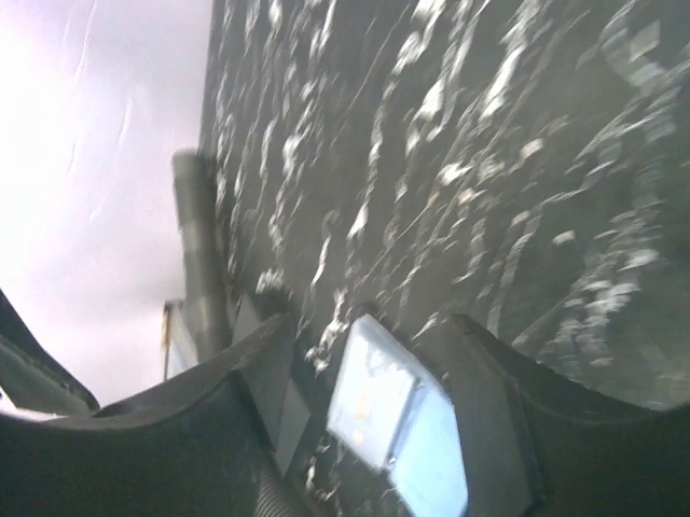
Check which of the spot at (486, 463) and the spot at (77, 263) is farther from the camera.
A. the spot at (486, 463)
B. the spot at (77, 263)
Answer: B
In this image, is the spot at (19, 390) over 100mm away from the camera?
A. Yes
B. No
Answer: A
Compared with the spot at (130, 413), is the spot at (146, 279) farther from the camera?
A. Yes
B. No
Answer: A
